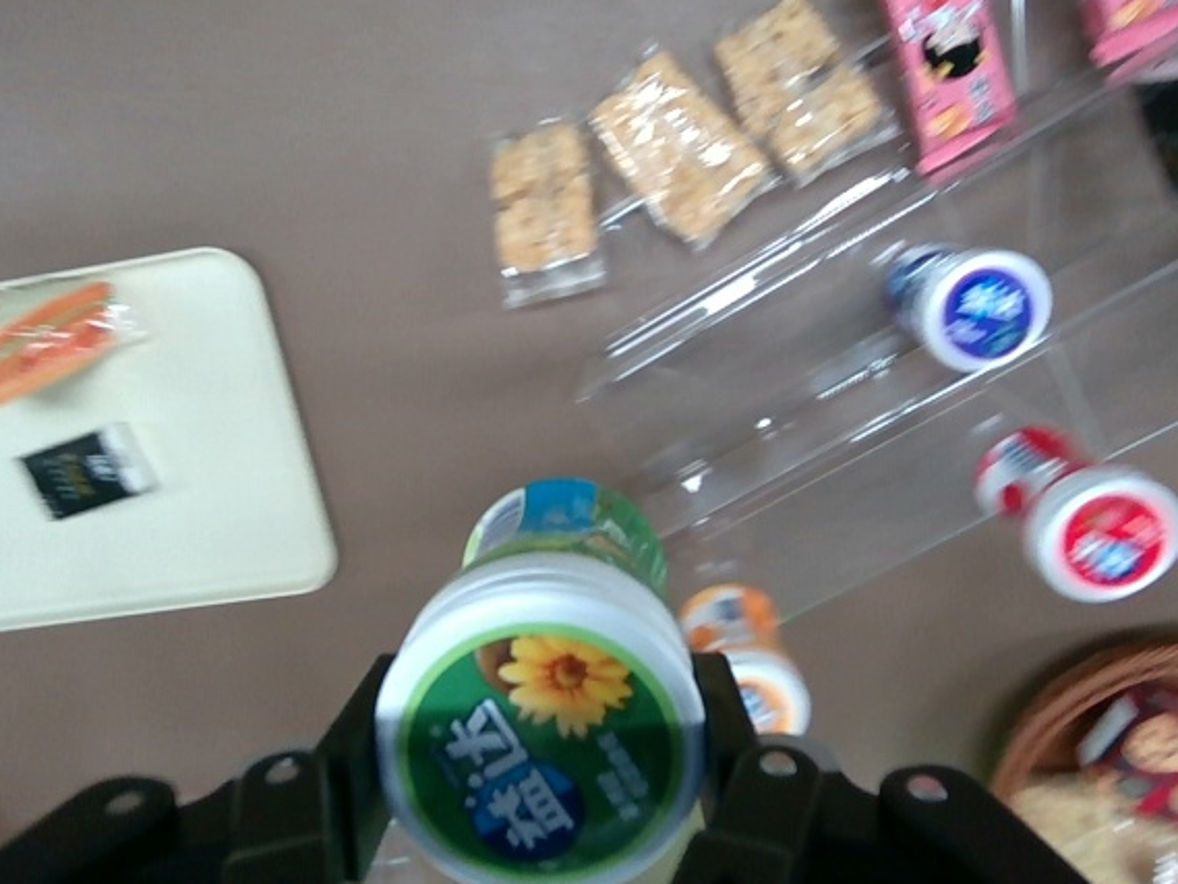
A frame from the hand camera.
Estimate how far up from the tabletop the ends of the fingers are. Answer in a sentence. The fingertips are 41.0 centimetres off the tabletop.
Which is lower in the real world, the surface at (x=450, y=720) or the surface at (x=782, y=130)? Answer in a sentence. Of the surface at (x=450, y=720) and the surface at (x=782, y=130), the surface at (x=782, y=130) is lower.
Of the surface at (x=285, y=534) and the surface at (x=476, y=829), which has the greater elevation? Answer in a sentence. Of the surface at (x=285, y=534) and the surface at (x=476, y=829), the surface at (x=476, y=829) is higher.
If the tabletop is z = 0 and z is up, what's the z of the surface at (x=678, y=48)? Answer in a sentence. Relative to the tabletop, the height of the surface at (x=678, y=48) is 0.0 centimetres.
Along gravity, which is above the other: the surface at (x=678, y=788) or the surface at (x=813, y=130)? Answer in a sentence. Of the surface at (x=678, y=788) and the surface at (x=813, y=130), the surface at (x=678, y=788) is higher.
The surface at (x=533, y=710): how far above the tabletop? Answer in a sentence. Measured up from the tabletop, the surface at (x=533, y=710) is at 43.6 centimetres.
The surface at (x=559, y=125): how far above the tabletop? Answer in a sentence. Relative to the tabletop, the height of the surface at (x=559, y=125) is 2.2 centimetres.
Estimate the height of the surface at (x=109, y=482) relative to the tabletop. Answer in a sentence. The surface at (x=109, y=482) is 2.6 centimetres above the tabletop.
